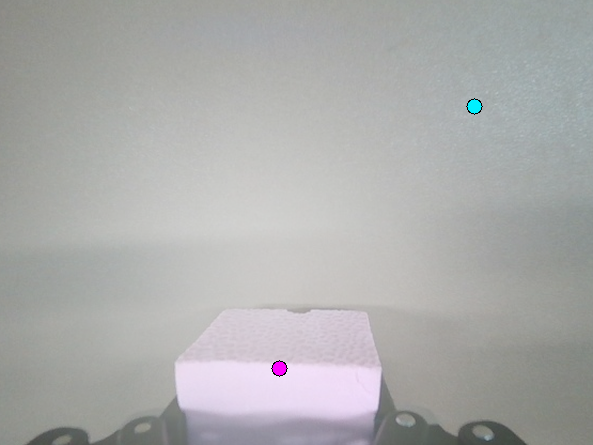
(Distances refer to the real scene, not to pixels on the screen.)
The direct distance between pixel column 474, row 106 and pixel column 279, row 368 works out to 13.3 cm.
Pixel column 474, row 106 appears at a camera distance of 17.1 cm.
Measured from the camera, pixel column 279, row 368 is 11.1 cm away.
